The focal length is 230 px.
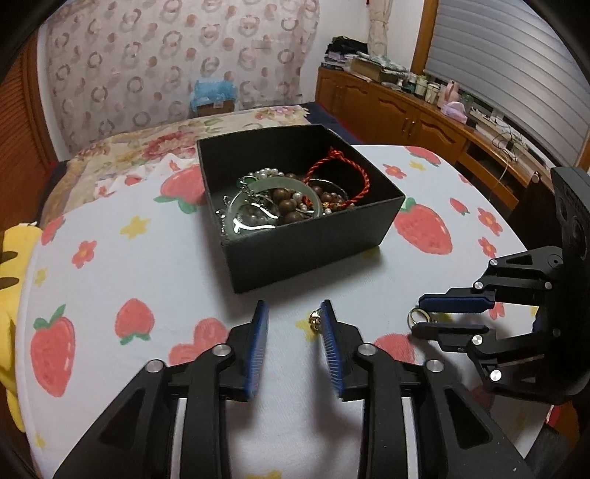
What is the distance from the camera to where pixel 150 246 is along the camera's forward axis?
6.58 inches

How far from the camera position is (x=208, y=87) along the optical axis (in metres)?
1.387

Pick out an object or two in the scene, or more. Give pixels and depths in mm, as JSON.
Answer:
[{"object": "black box", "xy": [305, 235], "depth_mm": 130}]

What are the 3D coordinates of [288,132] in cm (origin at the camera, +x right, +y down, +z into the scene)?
(-0.6, -11.7, 20.2)

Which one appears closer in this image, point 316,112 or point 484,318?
point 484,318

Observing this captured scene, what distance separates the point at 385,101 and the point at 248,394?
5.588 ft

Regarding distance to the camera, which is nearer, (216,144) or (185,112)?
(216,144)

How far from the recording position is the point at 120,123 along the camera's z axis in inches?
47.76

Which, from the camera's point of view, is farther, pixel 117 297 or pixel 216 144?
pixel 216 144

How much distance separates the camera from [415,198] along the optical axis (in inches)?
9.72

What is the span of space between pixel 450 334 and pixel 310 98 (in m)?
2.334

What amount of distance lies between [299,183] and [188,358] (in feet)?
0.488

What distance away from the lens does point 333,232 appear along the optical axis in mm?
140

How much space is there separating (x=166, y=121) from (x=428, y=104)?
200.7 cm

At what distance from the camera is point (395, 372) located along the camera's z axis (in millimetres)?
64

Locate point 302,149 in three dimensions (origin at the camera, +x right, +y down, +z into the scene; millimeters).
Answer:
(8, -106, 220)

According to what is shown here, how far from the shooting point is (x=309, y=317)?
0.481ft

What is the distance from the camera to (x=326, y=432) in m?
0.101
